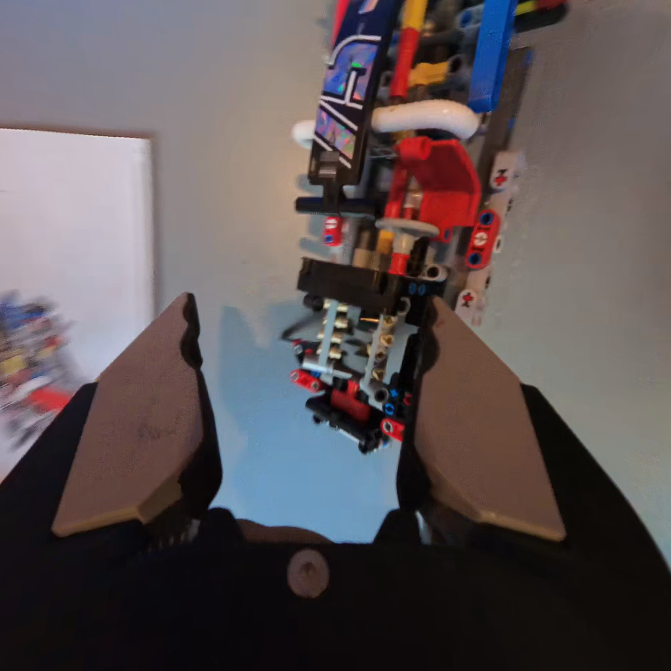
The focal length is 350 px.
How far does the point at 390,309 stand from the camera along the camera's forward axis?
0.497 feet

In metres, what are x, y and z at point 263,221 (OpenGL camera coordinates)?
(-0.045, 0.069, -0.209)

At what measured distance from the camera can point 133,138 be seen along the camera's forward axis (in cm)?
19.1

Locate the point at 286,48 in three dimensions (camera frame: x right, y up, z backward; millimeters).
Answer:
(-28, 159, -189)

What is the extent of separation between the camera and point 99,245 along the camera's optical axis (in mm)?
203

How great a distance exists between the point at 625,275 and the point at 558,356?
0.062 meters

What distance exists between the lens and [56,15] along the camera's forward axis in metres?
0.176

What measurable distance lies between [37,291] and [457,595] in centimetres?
26.3

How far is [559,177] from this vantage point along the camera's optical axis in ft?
0.708

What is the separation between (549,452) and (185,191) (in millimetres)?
214

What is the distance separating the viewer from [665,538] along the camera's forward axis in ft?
0.894

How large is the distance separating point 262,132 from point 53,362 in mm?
195

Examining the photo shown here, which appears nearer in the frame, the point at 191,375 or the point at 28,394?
the point at 191,375

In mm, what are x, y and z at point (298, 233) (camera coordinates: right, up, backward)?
(-24, 62, -212)

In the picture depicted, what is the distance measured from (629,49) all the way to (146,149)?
0.905 ft

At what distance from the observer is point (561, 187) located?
21.7 cm

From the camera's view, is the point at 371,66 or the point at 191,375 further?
the point at 371,66

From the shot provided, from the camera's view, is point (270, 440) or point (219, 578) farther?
point (270, 440)

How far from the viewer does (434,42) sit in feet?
0.492

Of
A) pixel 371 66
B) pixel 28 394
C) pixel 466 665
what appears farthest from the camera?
pixel 28 394

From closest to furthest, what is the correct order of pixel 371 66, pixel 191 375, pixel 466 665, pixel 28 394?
pixel 466 665 < pixel 191 375 < pixel 371 66 < pixel 28 394

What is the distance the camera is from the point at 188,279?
0.214 meters
